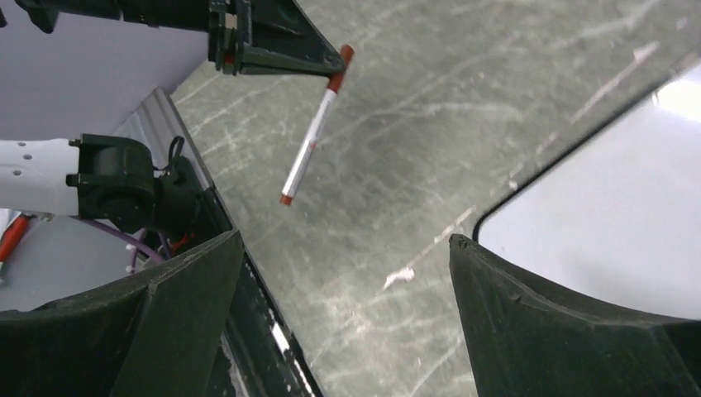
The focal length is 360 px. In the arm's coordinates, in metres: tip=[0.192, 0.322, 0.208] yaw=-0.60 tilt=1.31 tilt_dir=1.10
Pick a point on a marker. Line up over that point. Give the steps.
Marker: at (315, 130)
Going straight down, the gripper lands at: (448, 301)
Offset right in the picture ≈ -0.067 m
Offset up in the picture ≈ 0.121 m
Picture right, in the arm's axes = (cos(yaw), sin(yaw)) = (cos(-0.60), sin(-0.60)) = (0.825, -0.565)
Picture up, in the arm's axes = (-sin(yaw), cos(yaw)) = (0.565, 0.825)
Move = offset right × picture right + offset up × picture up = -0.067 × (0.825, -0.565) + 0.121 × (0.565, 0.825) = (0.013, 0.138) m
New position = tip + move = (0.192, 0.322) + (0.013, 0.138) = (0.205, 0.460) m
Length of the move = √(0.013² + 0.138²) = 0.139 m
Lined up already (within 0.02 m)? 0.139 ≥ 0.02, so no
